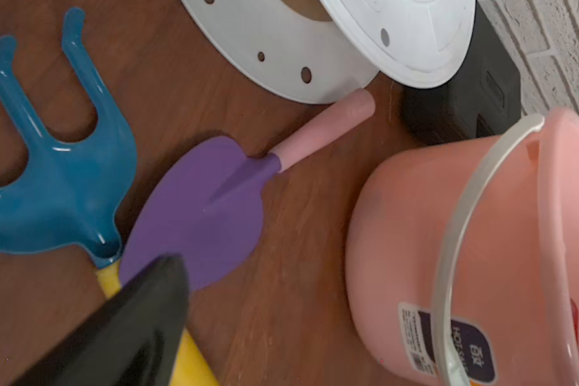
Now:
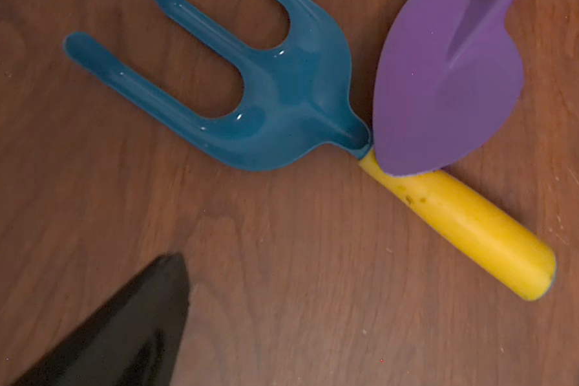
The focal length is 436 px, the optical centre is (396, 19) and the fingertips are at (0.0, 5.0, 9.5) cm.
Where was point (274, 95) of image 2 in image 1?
[49, 185]
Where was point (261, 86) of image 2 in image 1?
[42, 173]
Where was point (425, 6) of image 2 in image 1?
[209, 153]
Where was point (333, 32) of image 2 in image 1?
[128, 148]
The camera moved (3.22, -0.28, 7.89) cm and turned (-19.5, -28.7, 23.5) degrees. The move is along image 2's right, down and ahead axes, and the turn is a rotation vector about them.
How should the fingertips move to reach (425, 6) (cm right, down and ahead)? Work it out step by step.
In image 1: (209, 153)
Lens distortion: small, but non-square pixels can throw off triangulation
Depth ≈ 20.9 cm
Right of the camera = (x - centre x) × depth / focal length = (425 - 396) × 20.9 / 436 = 1.4 cm
Down from the camera = (y - centre y) × depth / focal length = (6 - 19) × 20.9 / 436 = -0.6 cm
From the fingertips = (right, down, depth) - fingertips = (1.4, -0.6, 20.9) - (0.0, 5.0, 9.5) = (1.4, -5.6, 11.4) cm
Between the fingers? no
